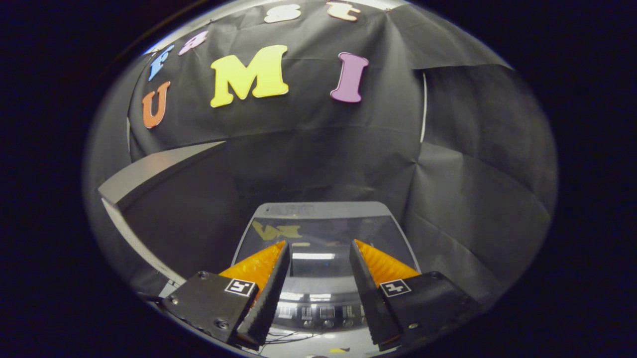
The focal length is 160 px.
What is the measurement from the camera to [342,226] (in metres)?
0.347

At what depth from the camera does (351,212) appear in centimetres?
37.5

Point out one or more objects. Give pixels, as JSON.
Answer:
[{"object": "curved silvery control strip", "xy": [318, 312]}]

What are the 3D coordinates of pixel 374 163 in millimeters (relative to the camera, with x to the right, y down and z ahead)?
(257, -102, 763)

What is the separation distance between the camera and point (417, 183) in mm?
637

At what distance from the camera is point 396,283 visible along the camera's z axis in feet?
0.210

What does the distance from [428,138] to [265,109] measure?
0.714 metres

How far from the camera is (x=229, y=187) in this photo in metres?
0.372

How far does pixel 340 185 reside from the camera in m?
0.853

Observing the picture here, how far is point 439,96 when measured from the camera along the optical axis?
431 mm

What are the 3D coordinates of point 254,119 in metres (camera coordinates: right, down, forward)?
(-0.296, -0.304, 0.594)

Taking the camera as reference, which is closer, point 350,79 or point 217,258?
point 217,258

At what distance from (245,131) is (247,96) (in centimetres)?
18.5

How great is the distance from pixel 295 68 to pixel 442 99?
627 mm

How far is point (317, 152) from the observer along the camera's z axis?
73.9 centimetres

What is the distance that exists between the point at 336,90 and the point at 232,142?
1.757ft

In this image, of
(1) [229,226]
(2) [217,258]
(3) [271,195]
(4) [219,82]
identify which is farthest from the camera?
(3) [271,195]

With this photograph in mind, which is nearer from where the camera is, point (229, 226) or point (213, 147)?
point (213, 147)
